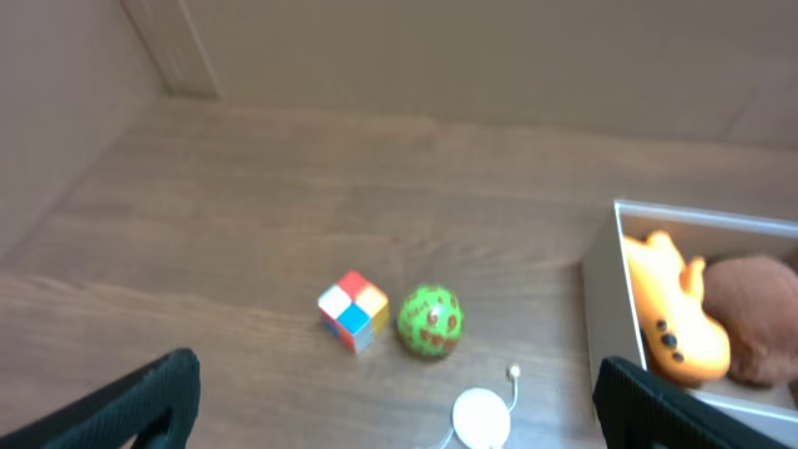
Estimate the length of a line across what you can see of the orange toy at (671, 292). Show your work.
Physical size ≈ 14.4 cm
Endpoints: (653, 232), (698, 380)
Apparent size = √((698 - 653)² + (380 - 232)²) = 155 px
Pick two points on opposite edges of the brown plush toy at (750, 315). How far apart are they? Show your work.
Physical size ≈ 11.6 cm
Endpoints: (750, 257), (750, 382)
Apparent size = 382 - 257 = 125 px
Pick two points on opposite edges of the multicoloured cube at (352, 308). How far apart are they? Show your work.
Physical size ≈ 6.8 cm
Endpoints: (331, 287), (378, 334)
Apparent size = √((378 - 331)² + (334 - 287)²) = 66 px
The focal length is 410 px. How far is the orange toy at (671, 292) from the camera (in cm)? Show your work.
Distance from the camera = focal length × physical size / apparent size = 410 × 14.4 / 155 = 38.1 cm
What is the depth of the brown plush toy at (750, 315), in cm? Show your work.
Distance from the camera = focal length × physical size / apparent size = 410 × 11.6 / 125 = 38.0 cm
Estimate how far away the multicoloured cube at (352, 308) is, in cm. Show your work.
Distance from the camera = focal length × physical size / apparent size = 410 × 6.8 / 66 = 42.2 cm
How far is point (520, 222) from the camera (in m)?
0.523
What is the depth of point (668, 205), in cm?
53.7
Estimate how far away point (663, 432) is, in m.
0.071
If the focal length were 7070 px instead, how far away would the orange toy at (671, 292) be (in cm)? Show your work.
Distance from the camera = focal length × physical size / apparent size = 7070 × 14.4 / 155 = 656.8 cm
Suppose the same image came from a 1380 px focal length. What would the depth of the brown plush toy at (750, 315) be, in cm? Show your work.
Distance from the camera = focal length × physical size / apparent size = 1380 × 11.6 / 125 = 128.1 cm
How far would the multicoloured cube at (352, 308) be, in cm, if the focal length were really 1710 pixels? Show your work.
Distance from the camera = focal length × physical size / apparent size = 1710 × 6.8 / 66 = 176.2 cm
